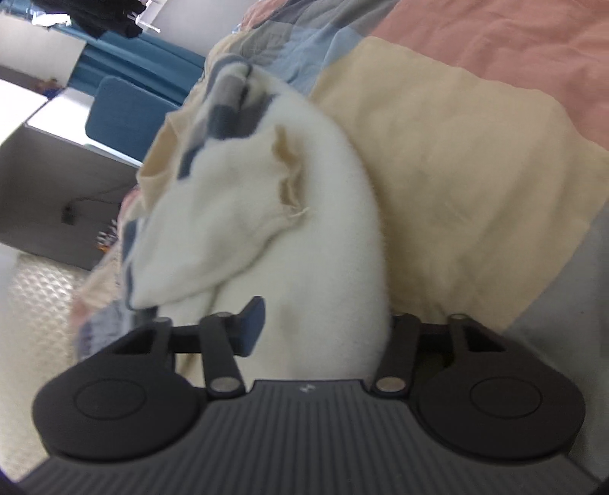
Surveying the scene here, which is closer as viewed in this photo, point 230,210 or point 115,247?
point 230,210

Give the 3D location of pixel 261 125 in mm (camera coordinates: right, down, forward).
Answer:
(-40, -94, 226)

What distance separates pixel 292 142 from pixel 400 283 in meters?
0.118

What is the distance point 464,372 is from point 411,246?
0.081 m

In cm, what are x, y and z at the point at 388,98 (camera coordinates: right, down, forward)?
(5.4, -9.2, 16.9)

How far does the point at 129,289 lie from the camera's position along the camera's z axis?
36.1cm

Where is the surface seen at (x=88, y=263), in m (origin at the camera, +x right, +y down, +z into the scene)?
(-1.120, 0.138, 1.112)

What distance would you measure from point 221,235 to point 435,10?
24.9 centimetres

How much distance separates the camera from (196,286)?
235 mm

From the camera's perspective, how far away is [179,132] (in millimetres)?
470

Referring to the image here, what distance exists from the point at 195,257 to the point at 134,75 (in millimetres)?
2068

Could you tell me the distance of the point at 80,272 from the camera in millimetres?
1032

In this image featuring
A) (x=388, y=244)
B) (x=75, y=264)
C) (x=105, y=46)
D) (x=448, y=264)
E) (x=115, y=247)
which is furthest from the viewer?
(x=105, y=46)

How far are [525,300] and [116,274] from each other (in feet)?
3.127

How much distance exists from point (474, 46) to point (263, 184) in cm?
17.2

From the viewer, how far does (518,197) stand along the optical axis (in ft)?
0.303

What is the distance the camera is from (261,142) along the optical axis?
0.177 m

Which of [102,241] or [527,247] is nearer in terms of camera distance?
[527,247]

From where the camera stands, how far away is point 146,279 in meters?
0.311

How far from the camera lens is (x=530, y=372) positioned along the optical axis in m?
0.049

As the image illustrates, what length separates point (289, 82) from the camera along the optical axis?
263 mm

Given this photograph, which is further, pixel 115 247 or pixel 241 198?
pixel 115 247

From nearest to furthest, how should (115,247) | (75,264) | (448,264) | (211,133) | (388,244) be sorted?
(448,264)
(388,244)
(211,133)
(115,247)
(75,264)
